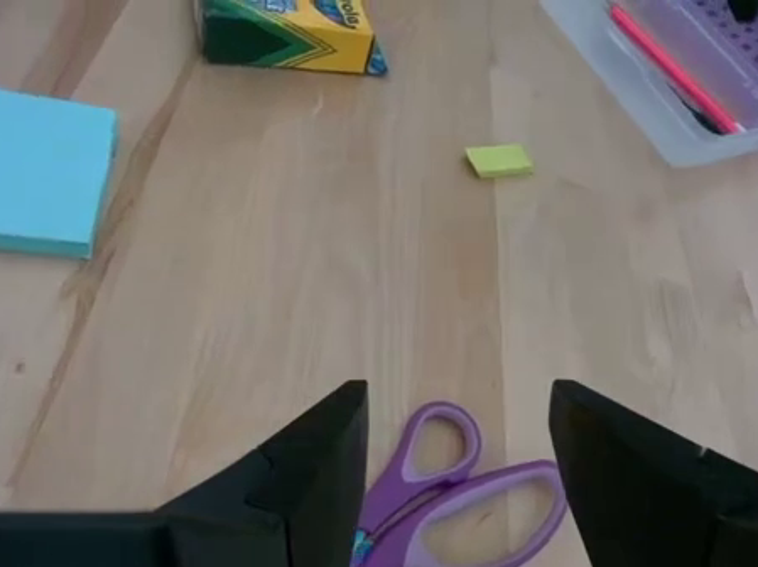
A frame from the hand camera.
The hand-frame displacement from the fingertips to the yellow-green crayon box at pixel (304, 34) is 7.0 centimetres left, 9.3 centimetres up and 25.6 centimetres forward.
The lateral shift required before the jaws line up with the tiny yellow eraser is 4.7 centimetres right.
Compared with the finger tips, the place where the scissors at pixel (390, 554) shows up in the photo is lower.
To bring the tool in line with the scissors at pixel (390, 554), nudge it left.
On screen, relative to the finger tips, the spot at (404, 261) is higher.
